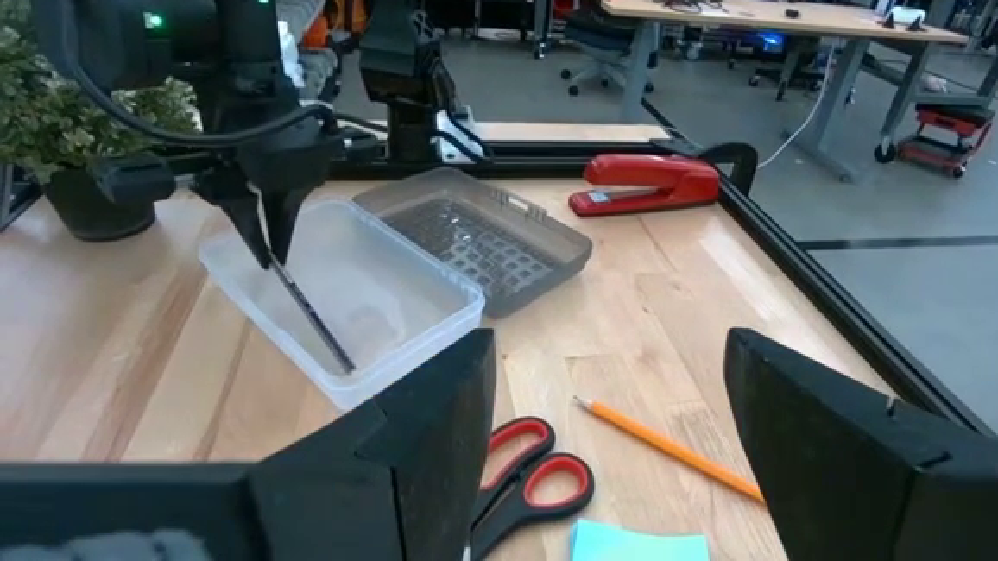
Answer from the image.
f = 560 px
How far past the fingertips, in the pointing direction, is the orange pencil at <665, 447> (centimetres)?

roughly 20.2cm

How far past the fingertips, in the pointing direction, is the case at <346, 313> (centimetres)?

roughly 30.0cm

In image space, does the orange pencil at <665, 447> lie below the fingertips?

yes

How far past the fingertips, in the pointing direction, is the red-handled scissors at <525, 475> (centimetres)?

roughly 17.0cm

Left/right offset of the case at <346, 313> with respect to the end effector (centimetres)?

17.6cm left

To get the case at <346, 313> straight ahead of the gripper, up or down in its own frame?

down

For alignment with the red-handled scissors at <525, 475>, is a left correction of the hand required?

yes

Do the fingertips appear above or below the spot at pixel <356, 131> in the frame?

below

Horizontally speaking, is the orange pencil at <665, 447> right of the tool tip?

yes

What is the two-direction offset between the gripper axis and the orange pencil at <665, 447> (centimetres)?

6.2cm right / 19.2cm down

